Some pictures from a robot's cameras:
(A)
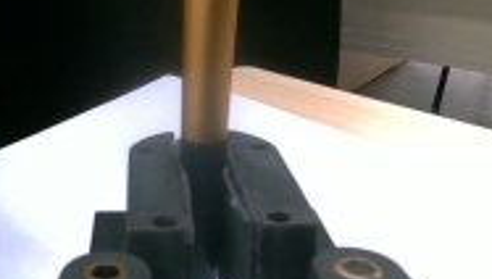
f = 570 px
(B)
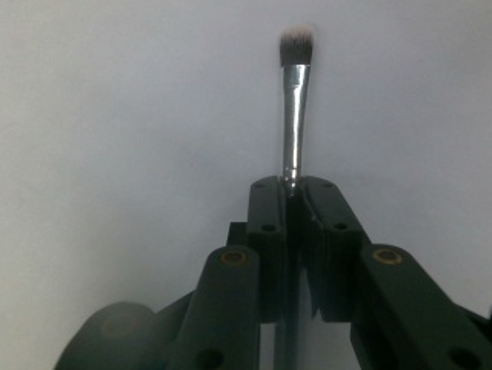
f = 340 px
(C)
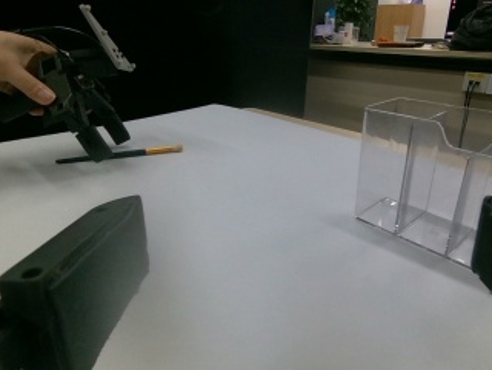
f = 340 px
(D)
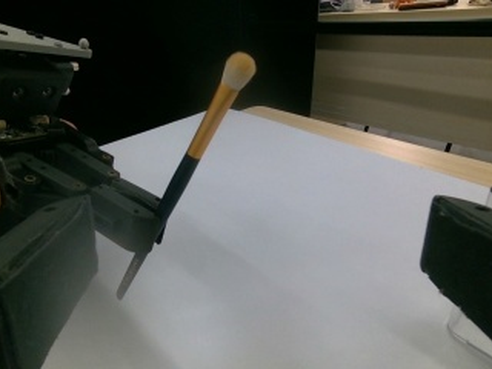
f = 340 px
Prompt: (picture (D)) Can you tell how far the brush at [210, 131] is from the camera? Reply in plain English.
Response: Around 0.5 feet.

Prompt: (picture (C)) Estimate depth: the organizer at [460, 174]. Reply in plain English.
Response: 0.7 feet.

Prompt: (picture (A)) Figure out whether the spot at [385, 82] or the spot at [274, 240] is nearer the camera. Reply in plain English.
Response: The spot at [274, 240] is closer to the camera.

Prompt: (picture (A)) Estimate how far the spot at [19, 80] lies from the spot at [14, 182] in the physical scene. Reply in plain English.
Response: Roughly 2.9 feet in a straight line.

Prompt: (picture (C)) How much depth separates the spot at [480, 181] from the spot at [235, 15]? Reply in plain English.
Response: The spot at [235, 15] sits 4.0 feet further back.

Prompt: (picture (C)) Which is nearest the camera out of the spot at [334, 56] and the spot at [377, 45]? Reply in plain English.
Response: The nearer one is the spot at [334, 56].

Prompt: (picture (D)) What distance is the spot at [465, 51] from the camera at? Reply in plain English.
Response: I'd say 4.1 feet.

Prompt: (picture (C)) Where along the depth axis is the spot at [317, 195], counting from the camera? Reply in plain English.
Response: Roughly 1.1 feet from the viewpoint.

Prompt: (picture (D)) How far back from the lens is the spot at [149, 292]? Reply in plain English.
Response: Its depth is about 0.8 feet.

